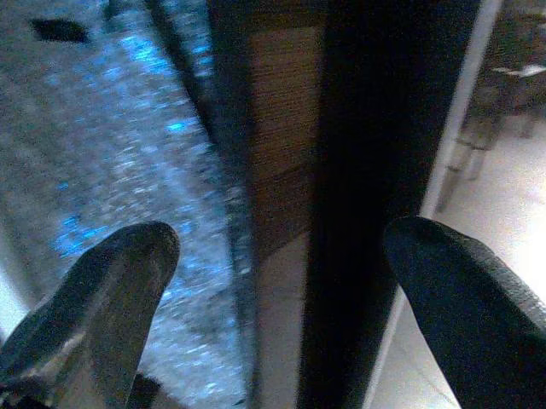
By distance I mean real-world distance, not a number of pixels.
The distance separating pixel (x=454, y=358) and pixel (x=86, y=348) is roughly 0.07m.
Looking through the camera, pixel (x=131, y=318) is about 0.07m away.
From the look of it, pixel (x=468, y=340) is 0.07m from the camera.
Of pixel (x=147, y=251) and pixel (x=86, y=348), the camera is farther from pixel (x=147, y=251).
